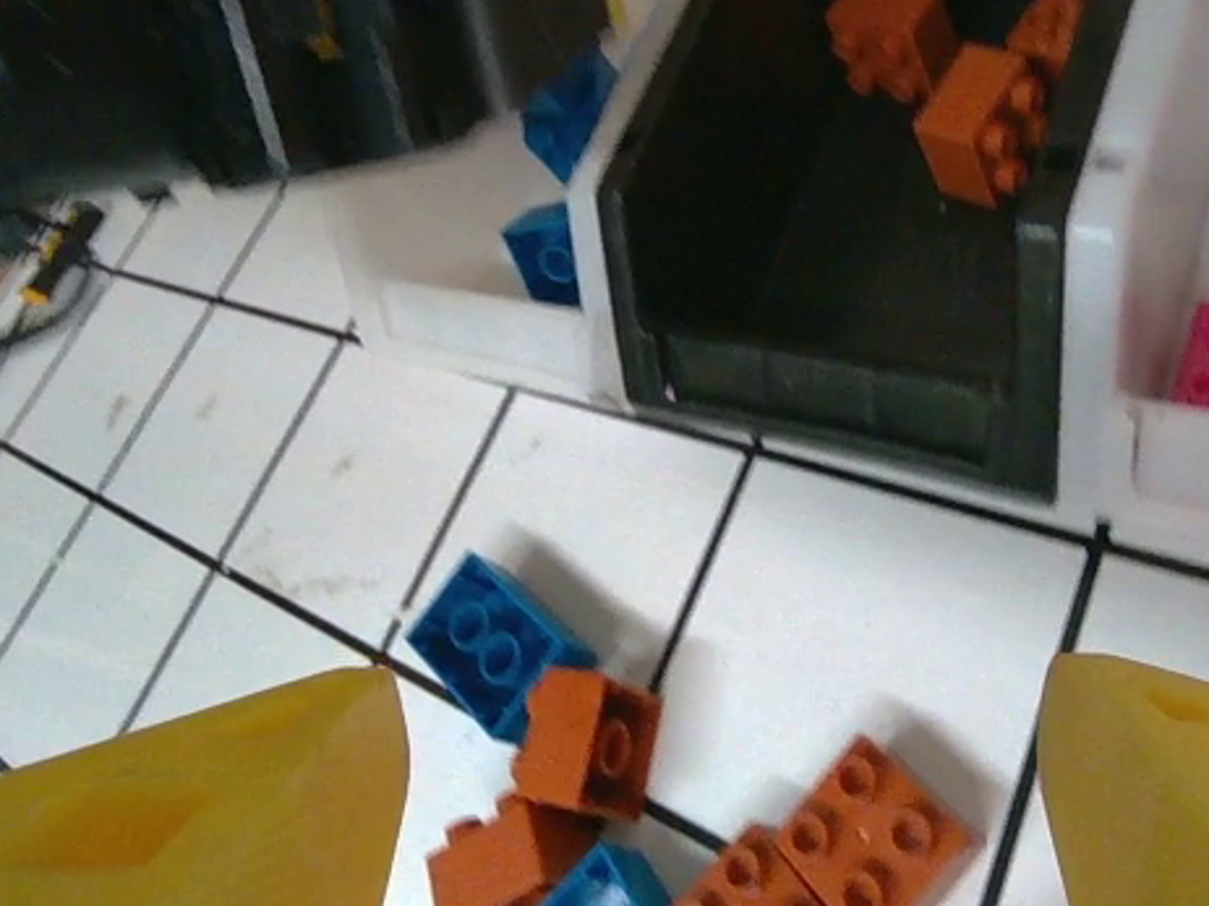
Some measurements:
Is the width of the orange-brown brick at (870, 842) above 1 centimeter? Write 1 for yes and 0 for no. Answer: 1
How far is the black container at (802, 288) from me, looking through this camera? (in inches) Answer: It's about 12.5 inches away.
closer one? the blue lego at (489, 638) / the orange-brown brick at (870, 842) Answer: The orange-brown brick, I think.
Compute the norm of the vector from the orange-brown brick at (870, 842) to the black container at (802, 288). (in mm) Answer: Around 158 millimeters, point to point.
